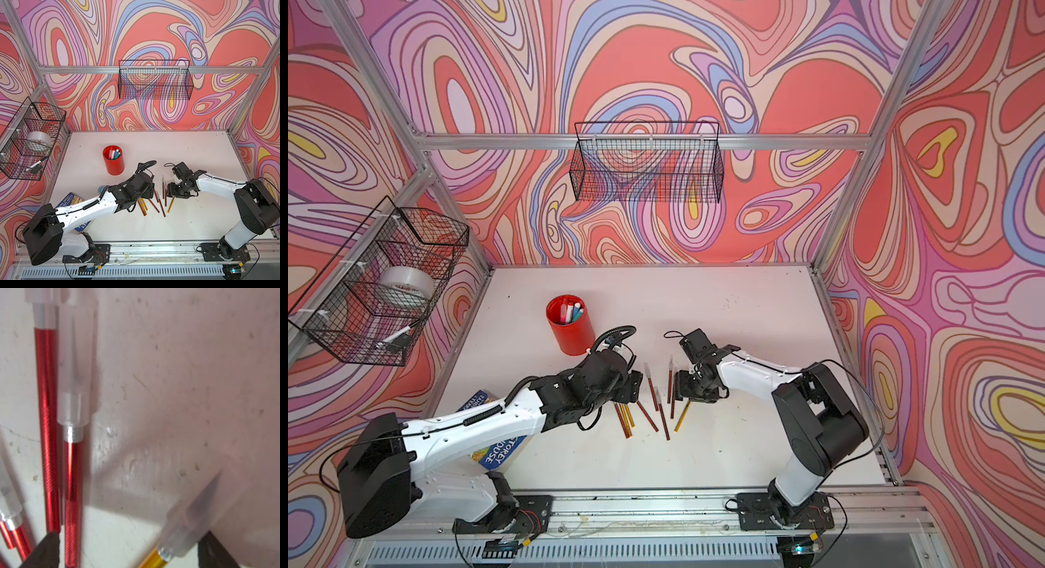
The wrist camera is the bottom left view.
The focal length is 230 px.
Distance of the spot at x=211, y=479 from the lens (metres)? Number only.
0.092

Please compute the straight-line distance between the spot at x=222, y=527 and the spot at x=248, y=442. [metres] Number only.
0.037

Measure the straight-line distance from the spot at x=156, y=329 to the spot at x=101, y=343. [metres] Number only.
0.022

